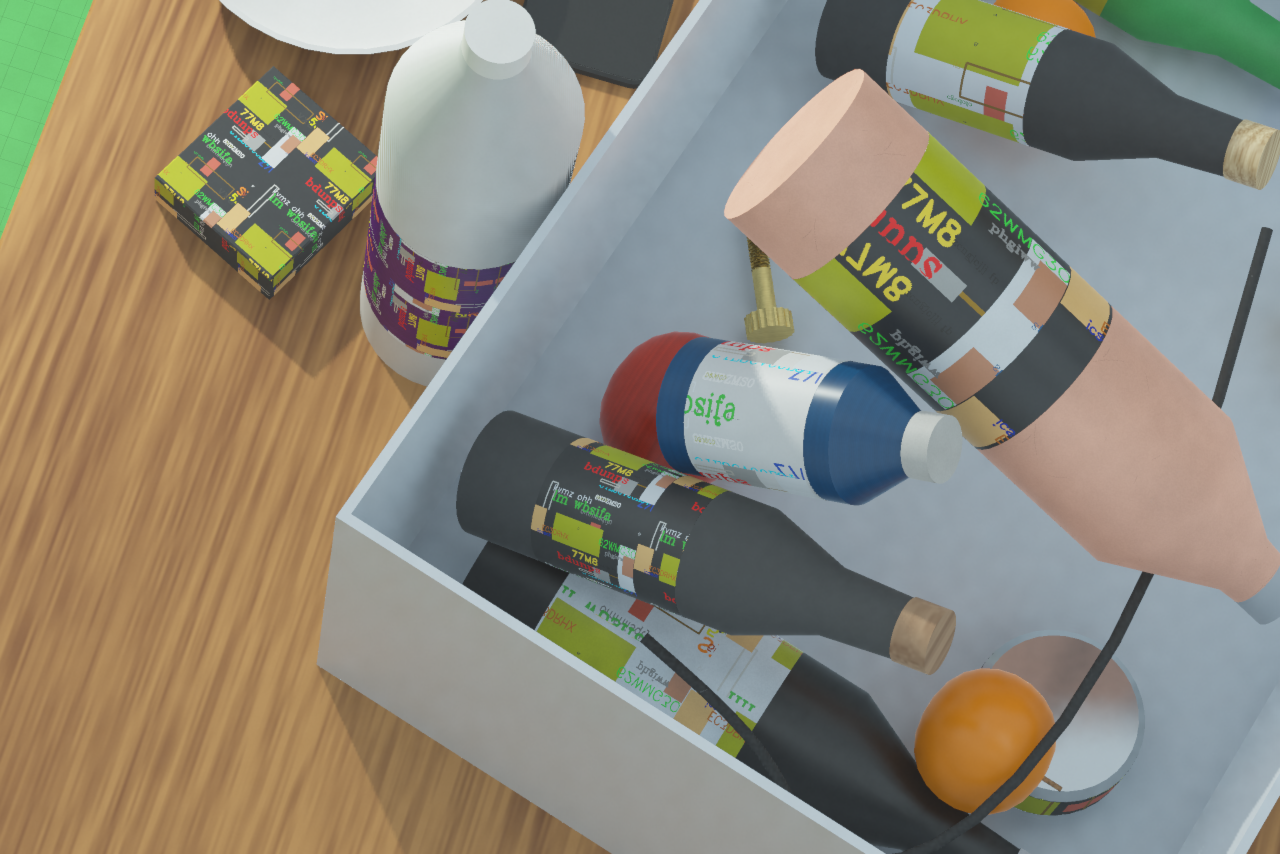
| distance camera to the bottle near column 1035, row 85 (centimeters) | 184 |
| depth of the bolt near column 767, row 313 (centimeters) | 189 |
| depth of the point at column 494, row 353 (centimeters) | 174 |
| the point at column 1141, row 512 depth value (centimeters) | 169 |
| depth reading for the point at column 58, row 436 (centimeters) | 185 |
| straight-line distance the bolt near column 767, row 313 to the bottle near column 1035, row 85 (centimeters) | 17 |
